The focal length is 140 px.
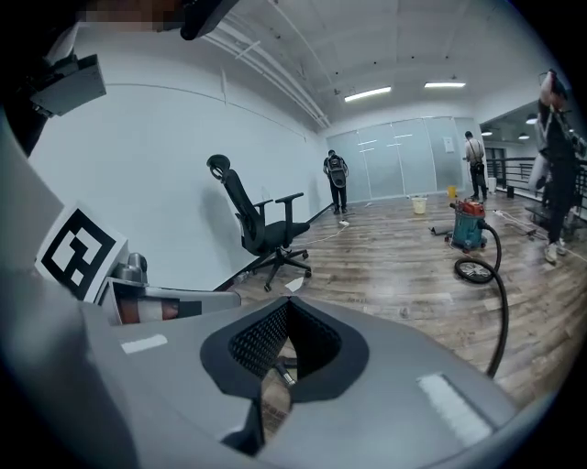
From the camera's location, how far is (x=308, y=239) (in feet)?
6.910

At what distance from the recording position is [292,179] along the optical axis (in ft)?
8.305

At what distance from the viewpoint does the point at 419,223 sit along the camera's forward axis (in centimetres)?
155.0

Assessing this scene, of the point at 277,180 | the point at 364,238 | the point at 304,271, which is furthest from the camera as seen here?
the point at 277,180

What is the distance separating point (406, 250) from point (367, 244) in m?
0.445

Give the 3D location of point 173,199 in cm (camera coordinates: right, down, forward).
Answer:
(-94.5, -24.4, 91.9)

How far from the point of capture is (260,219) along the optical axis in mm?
1017

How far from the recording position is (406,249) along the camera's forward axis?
3.707ft

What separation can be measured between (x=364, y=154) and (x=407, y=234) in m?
3.516

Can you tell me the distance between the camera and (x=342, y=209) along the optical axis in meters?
3.351

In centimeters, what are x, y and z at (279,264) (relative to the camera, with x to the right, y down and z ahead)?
(-11.0, 33.3, 130.1)

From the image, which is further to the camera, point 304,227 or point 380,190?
point 380,190

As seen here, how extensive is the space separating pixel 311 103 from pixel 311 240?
122.39 inches

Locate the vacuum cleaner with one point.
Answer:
[468, 224]

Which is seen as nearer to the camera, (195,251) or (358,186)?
(195,251)

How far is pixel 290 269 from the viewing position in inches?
54.74

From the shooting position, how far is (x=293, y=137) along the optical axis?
2.705 metres

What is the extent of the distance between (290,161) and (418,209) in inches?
97.64
